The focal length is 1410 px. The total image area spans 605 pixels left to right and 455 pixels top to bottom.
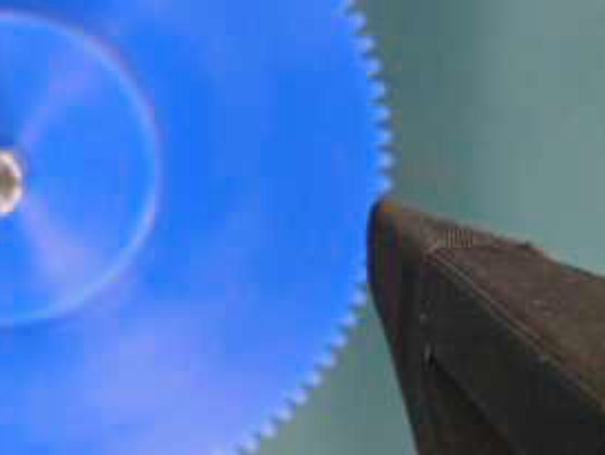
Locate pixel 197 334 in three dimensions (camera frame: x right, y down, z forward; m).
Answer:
(-0.021, 0.021, 0.281)

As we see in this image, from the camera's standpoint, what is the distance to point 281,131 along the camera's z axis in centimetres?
27.6

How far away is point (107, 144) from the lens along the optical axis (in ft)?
0.876

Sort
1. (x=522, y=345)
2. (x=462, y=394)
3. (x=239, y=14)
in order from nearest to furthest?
(x=522, y=345)
(x=462, y=394)
(x=239, y=14)

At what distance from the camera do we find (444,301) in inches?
5.38

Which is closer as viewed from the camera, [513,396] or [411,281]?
[513,396]

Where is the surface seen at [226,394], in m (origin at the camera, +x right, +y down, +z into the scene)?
(-0.015, 0.033, 0.284)

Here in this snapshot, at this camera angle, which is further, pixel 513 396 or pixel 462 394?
pixel 462 394

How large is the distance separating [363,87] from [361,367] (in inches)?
3.40

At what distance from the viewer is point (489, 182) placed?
0.337m

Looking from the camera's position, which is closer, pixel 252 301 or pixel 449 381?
pixel 449 381

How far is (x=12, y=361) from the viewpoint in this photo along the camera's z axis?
10.96 inches

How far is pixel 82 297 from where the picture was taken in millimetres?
270

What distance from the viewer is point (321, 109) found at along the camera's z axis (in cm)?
27.6

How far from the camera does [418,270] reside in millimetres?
144

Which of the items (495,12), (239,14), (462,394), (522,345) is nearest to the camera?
(522,345)

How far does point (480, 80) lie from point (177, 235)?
0.094 meters

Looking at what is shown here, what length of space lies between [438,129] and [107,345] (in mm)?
101

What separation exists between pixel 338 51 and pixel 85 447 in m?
0.094

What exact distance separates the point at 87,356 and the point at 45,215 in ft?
0.104

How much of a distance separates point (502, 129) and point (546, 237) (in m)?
0.028

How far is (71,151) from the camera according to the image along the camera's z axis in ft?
0.872

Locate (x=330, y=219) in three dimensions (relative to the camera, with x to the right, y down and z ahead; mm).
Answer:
(5, -2, 280)
